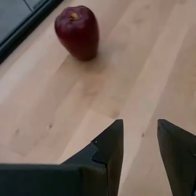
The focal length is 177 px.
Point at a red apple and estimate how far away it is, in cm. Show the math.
Position in the image: (77, 31)
Endpoints: (57, 36), (99, 31)
Apparent size = sqrt((99 - 57)**2 + (36 - 31)**2) = 42 px
Real size ~ 6.4 cm
Depth = focal length * real size / apparent size = 177 * 6.4 / 42 = 27.0 cm
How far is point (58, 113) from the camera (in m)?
0.275
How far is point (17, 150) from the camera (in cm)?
25.1
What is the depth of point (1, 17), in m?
1.820
